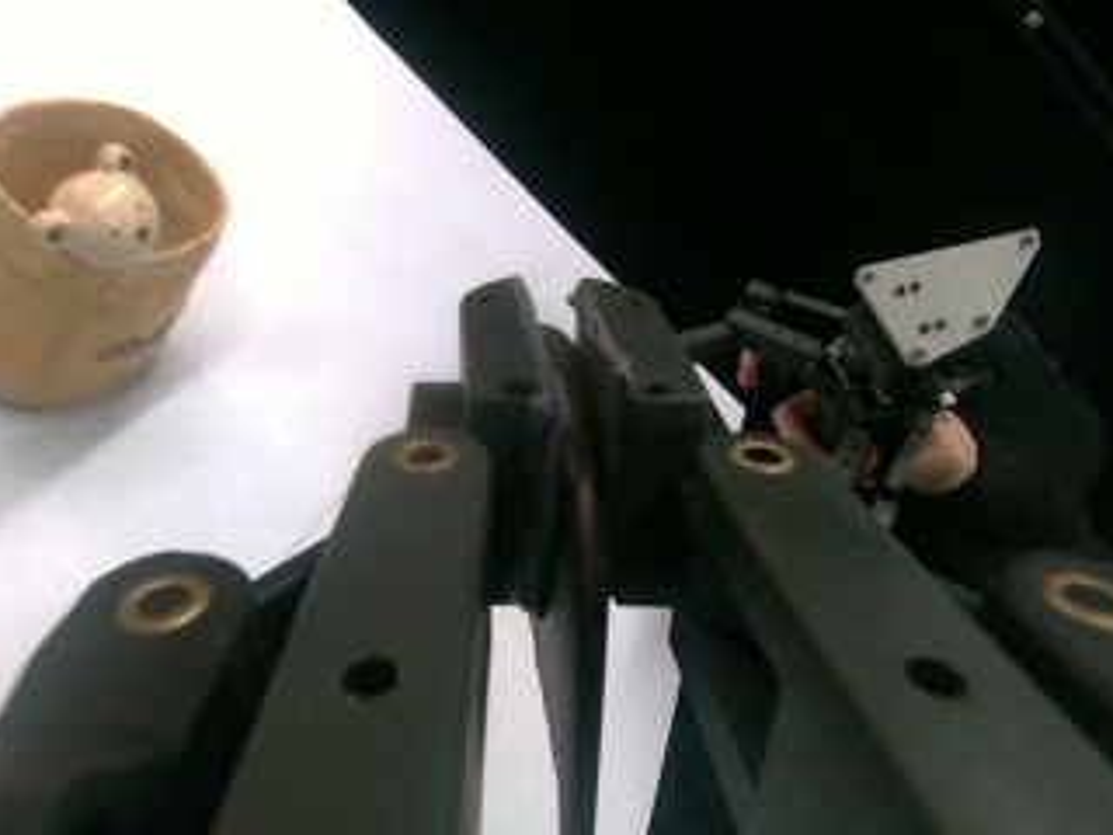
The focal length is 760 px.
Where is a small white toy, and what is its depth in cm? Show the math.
Pixel: (102, 213)
Edges: (66, 254), (143, 189)
Apparent span = √((143 − 66)² + (254 − 189)²) = 101 px
Physical span ≈ 2.7 cm
Depth = focal length × physical span ÷ apparent span = 760 × 2.7 ÷ 101 = 20.3 cm
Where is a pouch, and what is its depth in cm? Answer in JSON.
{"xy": [53, 276], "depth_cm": 22.1}
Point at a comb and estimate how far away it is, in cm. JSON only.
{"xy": [575, 506], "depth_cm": 9.1}
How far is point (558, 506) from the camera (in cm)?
9.4
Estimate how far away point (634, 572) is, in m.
0.091
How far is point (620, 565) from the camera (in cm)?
9.1
